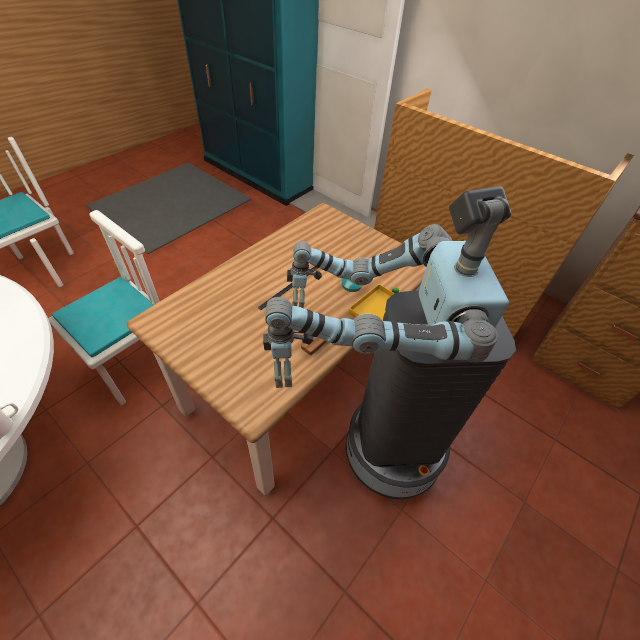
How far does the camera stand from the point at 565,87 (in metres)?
2.277

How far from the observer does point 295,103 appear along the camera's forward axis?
310.4cm

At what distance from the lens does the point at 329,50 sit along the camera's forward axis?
9.629 feet

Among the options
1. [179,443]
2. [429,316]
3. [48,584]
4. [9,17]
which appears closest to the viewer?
[429,316]

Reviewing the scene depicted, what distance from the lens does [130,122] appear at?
4.133 metres

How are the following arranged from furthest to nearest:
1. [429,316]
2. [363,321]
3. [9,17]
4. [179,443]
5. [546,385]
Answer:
[9,17], [546,385], [179,443], [429,316], [363,321]

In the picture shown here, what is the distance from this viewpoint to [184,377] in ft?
5.022

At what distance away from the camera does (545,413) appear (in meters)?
2.372

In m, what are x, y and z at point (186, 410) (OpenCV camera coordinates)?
(-0.740, 0.501, 2.212)

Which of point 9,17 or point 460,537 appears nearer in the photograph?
point 460,537

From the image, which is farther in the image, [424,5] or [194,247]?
[194,247]

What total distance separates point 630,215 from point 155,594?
3226 millimetres

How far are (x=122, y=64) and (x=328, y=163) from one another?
222.9cm

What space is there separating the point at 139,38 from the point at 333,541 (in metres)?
4.542

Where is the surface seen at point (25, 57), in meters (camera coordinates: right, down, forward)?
(-2.387, -2.128, 3.237)

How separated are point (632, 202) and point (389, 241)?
152.7cm

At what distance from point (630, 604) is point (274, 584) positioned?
157.2 cm

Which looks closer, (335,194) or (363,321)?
(363,321)

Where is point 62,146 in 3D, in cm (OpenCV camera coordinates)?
(-243.3, -163.9, 377.2)

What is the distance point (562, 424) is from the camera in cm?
232.9

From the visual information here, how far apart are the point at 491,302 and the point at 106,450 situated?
80.10 inches

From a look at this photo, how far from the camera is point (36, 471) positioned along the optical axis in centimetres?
202.3

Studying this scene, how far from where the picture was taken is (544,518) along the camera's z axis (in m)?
1.983
